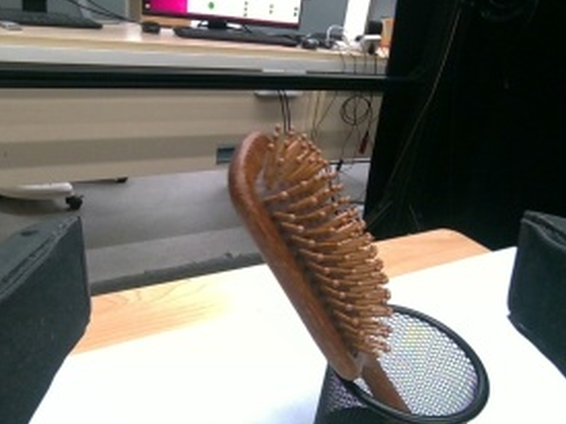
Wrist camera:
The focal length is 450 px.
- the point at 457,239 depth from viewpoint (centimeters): 65.9
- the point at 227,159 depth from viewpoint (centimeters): 155.8
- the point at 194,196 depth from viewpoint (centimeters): 205.7
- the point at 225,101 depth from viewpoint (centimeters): 144.0
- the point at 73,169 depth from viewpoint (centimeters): 130.4
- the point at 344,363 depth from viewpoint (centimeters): 21.2
